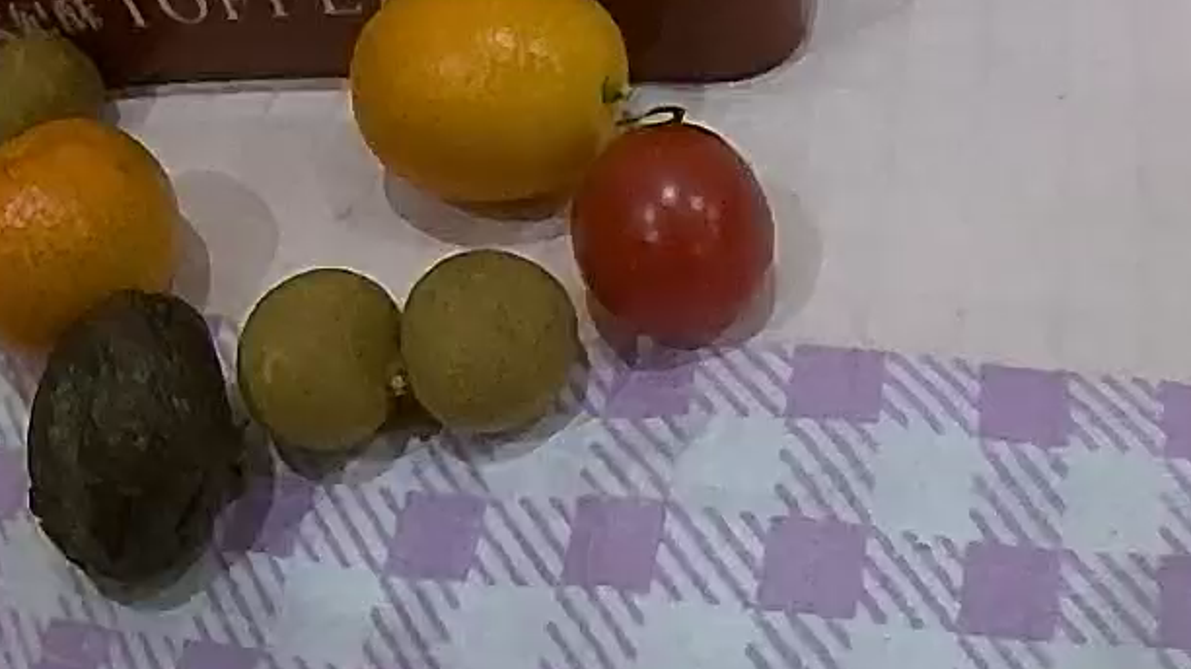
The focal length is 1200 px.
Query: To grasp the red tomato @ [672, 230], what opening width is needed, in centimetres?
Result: 2.7
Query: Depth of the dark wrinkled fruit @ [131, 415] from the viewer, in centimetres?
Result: 14.1
